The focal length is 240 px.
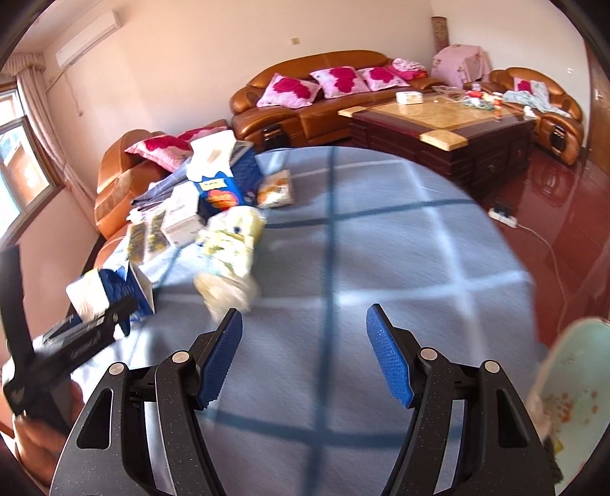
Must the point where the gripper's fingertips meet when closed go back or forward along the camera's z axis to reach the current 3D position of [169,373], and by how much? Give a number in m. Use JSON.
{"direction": "back", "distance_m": 0.070}

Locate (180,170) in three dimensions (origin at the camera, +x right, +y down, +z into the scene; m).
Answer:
(-0.597, -0.393, 1.001)

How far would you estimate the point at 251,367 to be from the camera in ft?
0.52

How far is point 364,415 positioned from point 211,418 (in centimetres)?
10.8

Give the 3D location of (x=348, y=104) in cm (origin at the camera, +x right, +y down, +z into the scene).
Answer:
(38.1, -118.3, 162.8)

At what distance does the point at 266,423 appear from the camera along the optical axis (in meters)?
0.12

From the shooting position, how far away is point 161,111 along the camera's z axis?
6.094 ft

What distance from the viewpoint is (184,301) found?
0.22 m

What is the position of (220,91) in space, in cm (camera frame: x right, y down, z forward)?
(-86.9, -169.0, 198.8)

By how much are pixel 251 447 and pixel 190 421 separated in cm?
11.1

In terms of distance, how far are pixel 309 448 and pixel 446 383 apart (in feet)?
0.33

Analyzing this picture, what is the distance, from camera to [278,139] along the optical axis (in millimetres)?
1652

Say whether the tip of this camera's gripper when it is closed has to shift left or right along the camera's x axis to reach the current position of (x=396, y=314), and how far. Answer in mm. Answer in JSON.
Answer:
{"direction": "right", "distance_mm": 65}

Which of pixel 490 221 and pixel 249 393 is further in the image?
pixel 490 221

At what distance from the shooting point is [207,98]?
1981mm

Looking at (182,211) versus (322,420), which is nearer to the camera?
(322,420)

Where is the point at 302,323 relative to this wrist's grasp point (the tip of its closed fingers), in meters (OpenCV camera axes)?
(-0.001, 0.019, 0.044)

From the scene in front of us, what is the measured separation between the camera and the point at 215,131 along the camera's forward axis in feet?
5.64

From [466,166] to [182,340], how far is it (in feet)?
3.55

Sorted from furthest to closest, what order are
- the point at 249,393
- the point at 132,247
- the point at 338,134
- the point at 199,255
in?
the point at 338,134 → the point at 132,247 → the point at 199,255 → the point at 249,393

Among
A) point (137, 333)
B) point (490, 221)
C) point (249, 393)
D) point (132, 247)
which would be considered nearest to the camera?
point (249, 393)

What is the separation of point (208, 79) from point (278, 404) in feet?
9.00

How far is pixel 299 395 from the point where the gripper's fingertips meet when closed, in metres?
0.06

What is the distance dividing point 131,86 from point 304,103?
1892mm

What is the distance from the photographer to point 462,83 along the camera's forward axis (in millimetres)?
1871

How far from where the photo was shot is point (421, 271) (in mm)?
169

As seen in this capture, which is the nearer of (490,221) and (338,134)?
(490,221)
